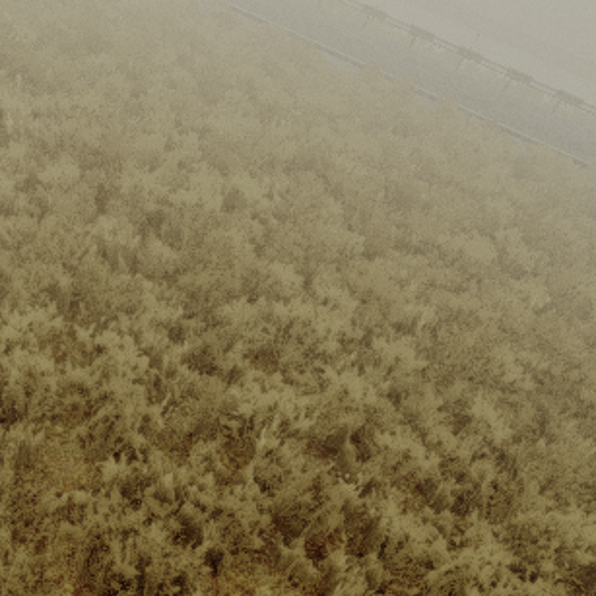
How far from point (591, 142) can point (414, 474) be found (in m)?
20.3

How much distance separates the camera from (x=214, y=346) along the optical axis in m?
5.27

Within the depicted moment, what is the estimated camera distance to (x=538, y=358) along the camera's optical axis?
24.7 feet

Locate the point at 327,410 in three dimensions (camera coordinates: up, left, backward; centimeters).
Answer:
(-96, -22, -522)

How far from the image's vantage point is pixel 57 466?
13.2ft

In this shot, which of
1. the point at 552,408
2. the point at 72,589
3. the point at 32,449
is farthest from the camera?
the point at 552,408

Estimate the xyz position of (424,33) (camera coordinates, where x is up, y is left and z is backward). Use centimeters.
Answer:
(995, -457, -2622)

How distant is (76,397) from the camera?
13.5 ft

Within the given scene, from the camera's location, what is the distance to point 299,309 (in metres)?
5.82

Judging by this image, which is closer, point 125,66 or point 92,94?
point 92,94

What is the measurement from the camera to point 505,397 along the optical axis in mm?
6573

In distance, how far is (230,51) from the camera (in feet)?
48.5

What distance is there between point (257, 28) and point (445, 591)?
17.9 meters

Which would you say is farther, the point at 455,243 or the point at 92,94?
the point at 455,243

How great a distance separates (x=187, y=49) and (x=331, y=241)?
25.6 feet

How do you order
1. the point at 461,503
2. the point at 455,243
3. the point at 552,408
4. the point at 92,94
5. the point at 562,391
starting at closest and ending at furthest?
the point at 461,503, the point at 552,408, the point at 562,391, the point at 92,94, the point at 455,243

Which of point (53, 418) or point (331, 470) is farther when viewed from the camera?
point (331, 470)

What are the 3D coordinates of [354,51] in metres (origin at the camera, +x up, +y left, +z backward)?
(7.53, -1.55, -20.84)

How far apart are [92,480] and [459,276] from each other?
20.8 ft

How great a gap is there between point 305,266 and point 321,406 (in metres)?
3.11

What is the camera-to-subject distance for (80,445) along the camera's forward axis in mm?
4253

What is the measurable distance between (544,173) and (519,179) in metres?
1.06

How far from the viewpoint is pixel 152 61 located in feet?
39.7
